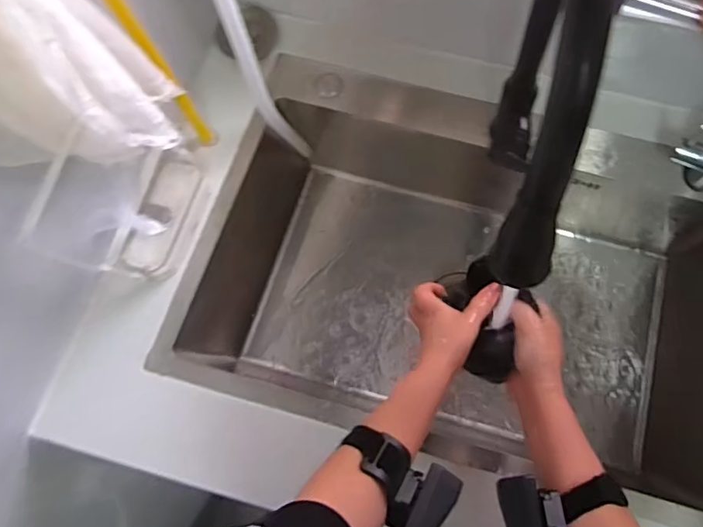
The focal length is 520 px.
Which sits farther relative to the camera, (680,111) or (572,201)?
(572,201)

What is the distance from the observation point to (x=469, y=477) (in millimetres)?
532

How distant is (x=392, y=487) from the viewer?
15.68 inches

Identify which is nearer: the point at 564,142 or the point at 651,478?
the point at 564,142

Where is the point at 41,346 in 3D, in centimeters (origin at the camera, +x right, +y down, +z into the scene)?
(-31.8, 8.3, 61.1)

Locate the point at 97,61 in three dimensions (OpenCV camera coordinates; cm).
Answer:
(-19.8, -16.3, 44.0)

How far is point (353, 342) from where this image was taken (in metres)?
0.793

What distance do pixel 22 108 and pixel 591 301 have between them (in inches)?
27.91

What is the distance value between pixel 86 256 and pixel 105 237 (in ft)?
0.088

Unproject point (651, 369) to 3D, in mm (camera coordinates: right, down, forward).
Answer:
(428, 150, 698)

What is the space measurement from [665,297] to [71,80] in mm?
761

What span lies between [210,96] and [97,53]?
26.5cm

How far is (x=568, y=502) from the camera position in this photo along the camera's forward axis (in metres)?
0.396

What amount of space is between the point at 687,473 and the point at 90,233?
2.246 feet

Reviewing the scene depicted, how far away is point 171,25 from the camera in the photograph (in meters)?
0.624

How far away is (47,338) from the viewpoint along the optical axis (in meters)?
0.613

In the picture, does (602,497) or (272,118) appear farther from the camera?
(272,118)

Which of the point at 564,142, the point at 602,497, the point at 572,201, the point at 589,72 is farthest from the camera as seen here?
the point at 572,201

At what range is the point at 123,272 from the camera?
0.634m

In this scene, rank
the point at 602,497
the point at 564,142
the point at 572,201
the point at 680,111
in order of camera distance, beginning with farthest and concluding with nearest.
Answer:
the point at 572,201 → the point at 680,111 → the point at 602,497 → the point at 564,142

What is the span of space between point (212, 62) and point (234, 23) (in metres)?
0.167

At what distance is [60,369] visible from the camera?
613 millimetres

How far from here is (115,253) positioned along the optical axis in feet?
1.948
